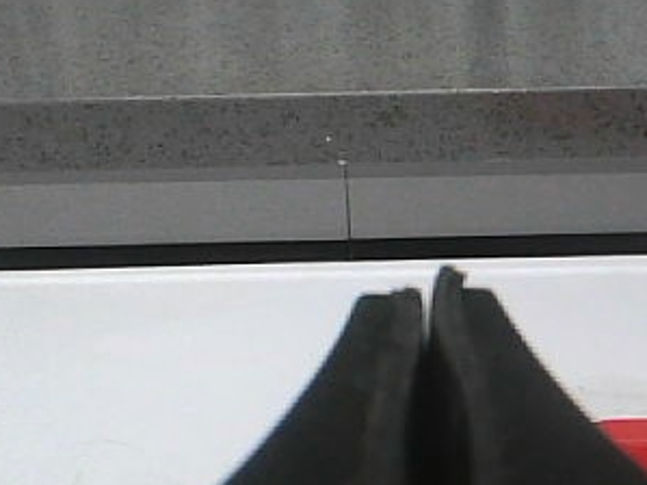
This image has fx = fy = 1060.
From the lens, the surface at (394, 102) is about 0.543 m away.
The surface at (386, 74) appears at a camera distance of 0.571 m.
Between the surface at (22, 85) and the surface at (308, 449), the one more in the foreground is the surface at (308, 449).
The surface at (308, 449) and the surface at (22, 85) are 0.536 m apart.
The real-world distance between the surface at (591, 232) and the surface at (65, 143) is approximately 0.286 m.
